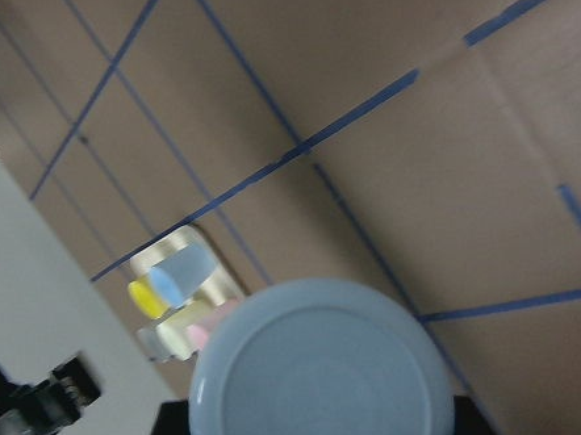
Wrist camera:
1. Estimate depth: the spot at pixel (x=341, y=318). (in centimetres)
13.7 cm
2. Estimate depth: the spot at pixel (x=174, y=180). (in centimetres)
90.5 cm
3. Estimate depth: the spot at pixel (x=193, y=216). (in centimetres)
92.6 cm
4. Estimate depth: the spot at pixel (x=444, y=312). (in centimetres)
67.2 cm
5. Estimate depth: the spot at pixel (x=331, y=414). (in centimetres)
13.2 cm
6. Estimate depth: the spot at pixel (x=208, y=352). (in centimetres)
13.8 cm
